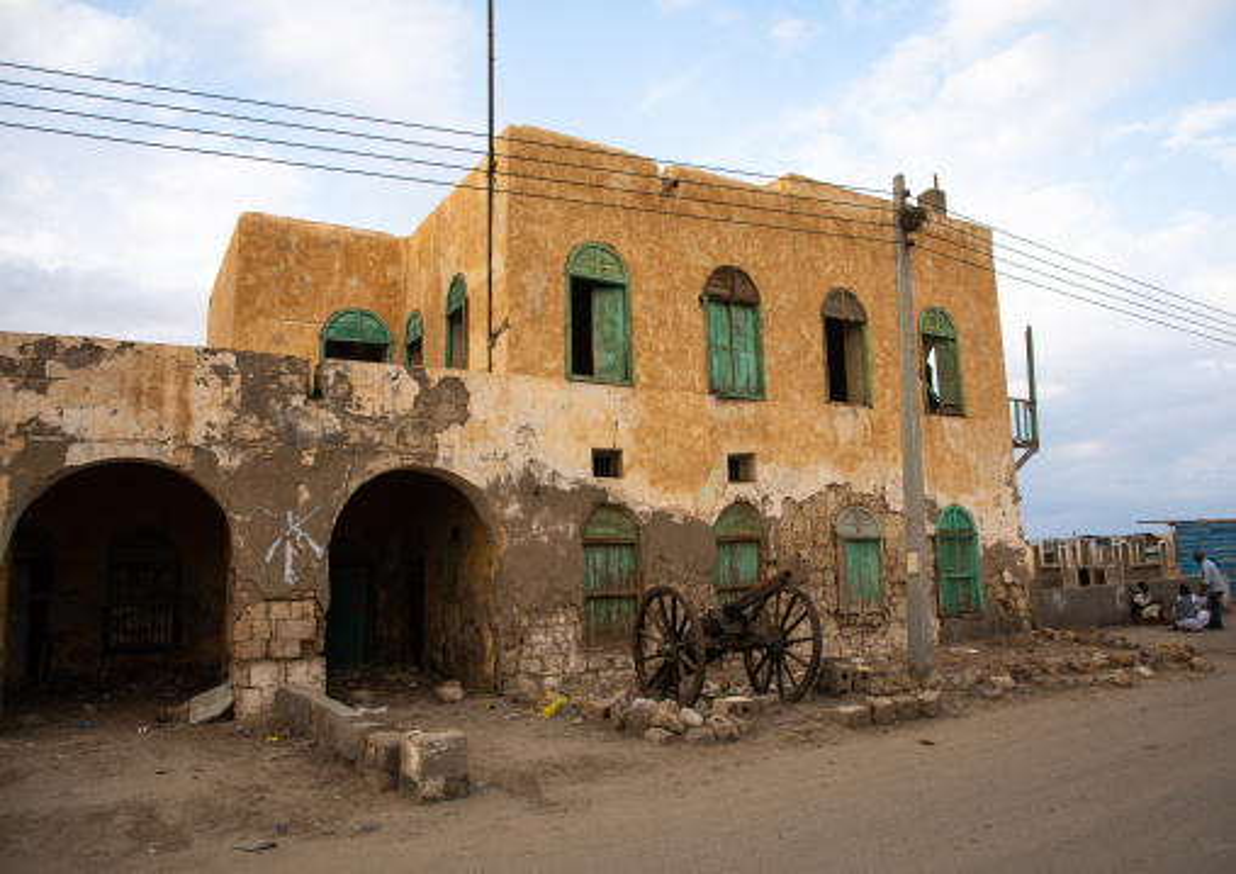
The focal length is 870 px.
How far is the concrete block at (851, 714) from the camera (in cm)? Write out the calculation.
Edge pixels: (832, 717), (871, 715)
Physical size ≈ 37.7 cm
Size in pixels = sqrt((871 - 832)^2 + (717 - 715)^2) = 39 px
Distance = focal length * physical size / size in pixels = 870 * 37.7 / 39 = 841.0 cm
